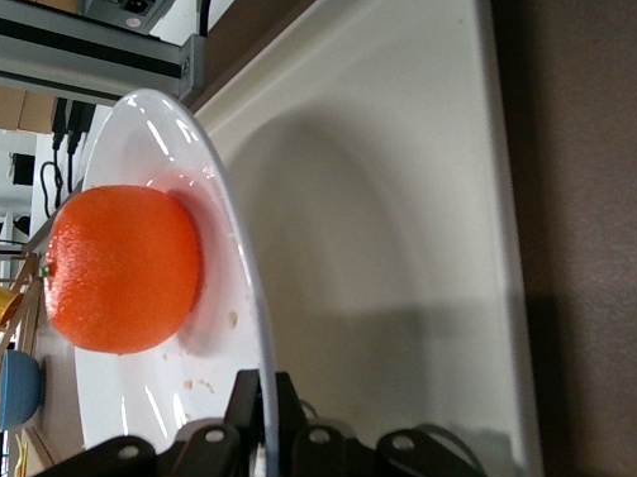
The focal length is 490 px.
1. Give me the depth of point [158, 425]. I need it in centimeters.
24.8 cm
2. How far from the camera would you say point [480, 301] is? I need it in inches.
5.2 in
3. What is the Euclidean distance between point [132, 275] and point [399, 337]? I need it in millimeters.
106 mm
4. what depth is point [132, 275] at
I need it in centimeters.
19.0 cm
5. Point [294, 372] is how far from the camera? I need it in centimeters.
20.2 cm
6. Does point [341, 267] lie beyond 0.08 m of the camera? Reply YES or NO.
YES
